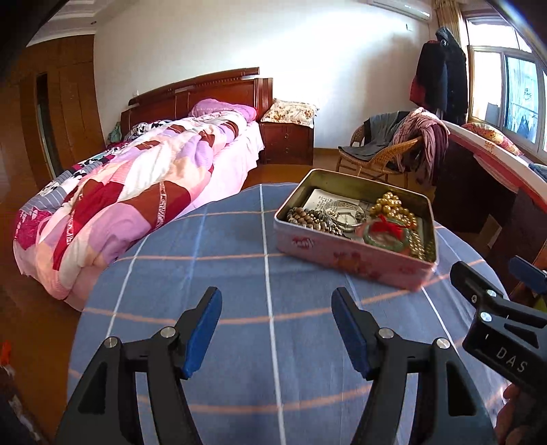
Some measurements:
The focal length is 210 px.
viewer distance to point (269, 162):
209.9 centimetres.
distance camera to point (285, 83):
185.2 centimetres.
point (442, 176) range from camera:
116.8 centimetres.
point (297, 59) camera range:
165.9 centimetres.
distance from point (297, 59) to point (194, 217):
232.8 centimetres.
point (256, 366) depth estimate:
15.7 centimetres.
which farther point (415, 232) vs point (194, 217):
Point (194, 217).
